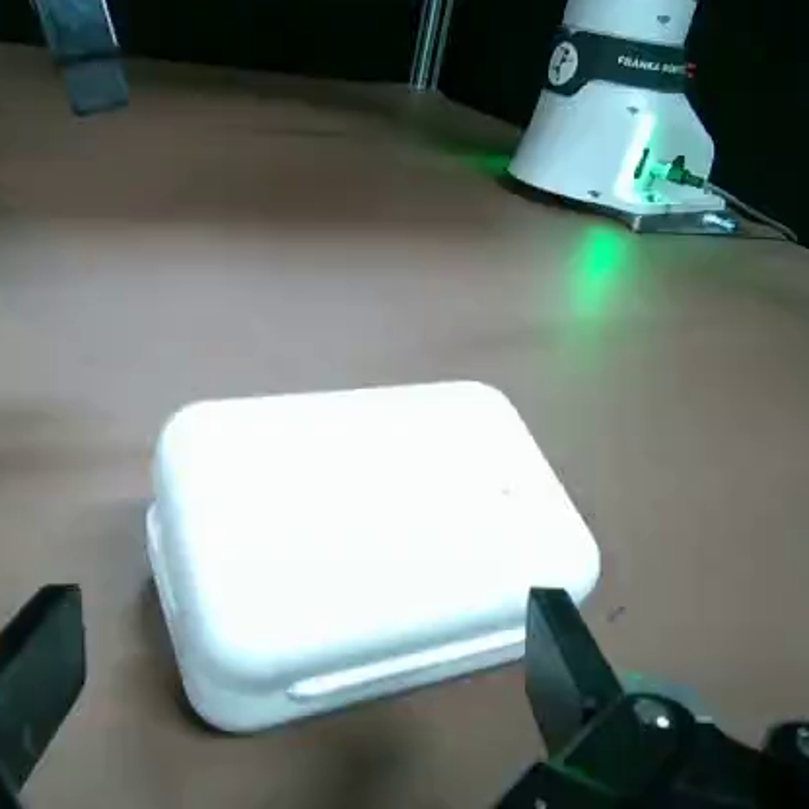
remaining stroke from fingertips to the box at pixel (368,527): 2.5 cm
